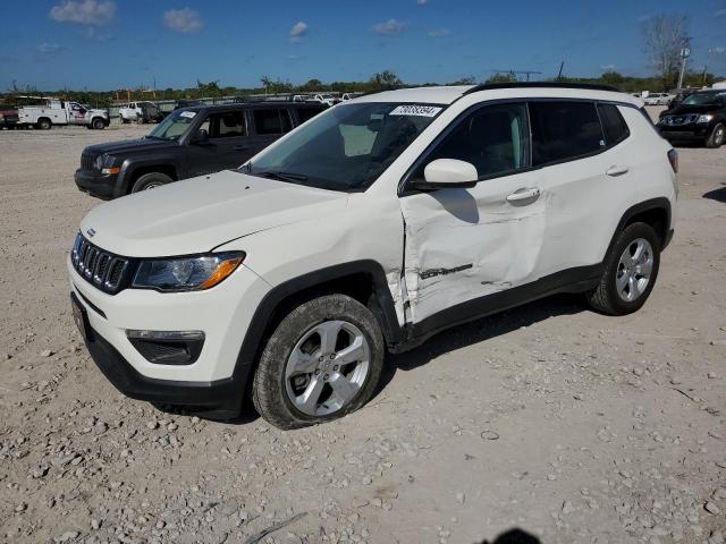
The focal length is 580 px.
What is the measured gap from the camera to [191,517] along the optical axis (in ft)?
8.55

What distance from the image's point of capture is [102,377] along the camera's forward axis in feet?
12.3

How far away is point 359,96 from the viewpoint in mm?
4402

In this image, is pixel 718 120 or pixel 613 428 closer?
pixel 613 428

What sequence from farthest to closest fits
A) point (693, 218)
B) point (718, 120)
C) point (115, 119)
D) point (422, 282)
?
point (115, 119) → point (718, 120) → point (693, 218) → point (422, 282)

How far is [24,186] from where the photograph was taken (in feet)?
40.0

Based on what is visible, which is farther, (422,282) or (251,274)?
(422,282)

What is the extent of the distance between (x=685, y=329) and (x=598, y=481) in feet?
7.56

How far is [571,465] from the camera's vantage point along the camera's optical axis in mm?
2916

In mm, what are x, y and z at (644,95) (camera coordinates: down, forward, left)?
(-17242, 56875, -27553)

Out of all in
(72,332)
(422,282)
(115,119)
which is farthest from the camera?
(115,119)

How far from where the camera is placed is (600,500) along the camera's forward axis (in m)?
2.67

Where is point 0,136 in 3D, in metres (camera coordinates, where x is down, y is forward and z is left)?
(-6.90, 29.61, 18.44)

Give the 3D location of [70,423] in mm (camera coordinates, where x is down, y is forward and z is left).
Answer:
(858, 3295, 1654)

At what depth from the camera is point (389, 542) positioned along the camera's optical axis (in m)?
2.45

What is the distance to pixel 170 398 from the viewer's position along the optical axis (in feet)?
9.25

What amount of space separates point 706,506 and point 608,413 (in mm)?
803

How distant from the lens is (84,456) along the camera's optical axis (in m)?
3.02

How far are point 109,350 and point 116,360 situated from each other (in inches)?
3.3

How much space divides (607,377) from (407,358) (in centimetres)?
131

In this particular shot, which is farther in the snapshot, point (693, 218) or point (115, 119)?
point (115, 119)

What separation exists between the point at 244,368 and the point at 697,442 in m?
2.41

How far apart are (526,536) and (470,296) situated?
148cm
